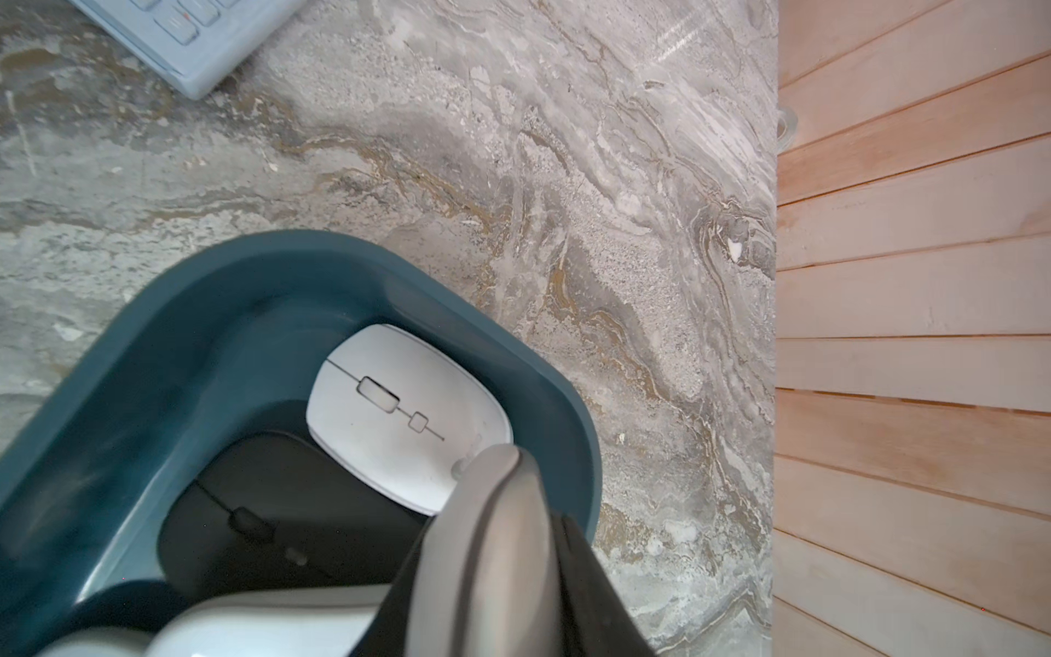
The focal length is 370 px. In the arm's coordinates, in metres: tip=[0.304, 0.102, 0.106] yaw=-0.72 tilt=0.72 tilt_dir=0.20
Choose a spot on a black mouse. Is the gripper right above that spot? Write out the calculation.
Black mouse: pixel (273, 529)
Going straight down, the gripper lands at: (430, 465)
Gap right in the picture ≈ -0.056 m
Gap up in the picture ≈ -0.016 m
Picture right, in the arm's axes = (cos(yaw), sin(yaw)) = (cos(-0.72), sin(-0.72)) = (0.752, -0.659)
Picture up, in the arm's axes = (-sin(yaw), cos(yaw)) = (0.659, 0.752)
Move = gap right · picture right + gap up · picture up = -0.056 · (0.752, -0.659) + (-0.016) · (0.659, 0.752) = (-0.053, 0.025) m
New position = tip + move = (0.304, 0.102) + (-0.053, 0.025) = (0.251, 0.127) m
Distance to move = √((-0.053)² + 0.025²) = 0.059 m
Lined up (within 0.02 m)? 0.059 ≥ 0.02, so no
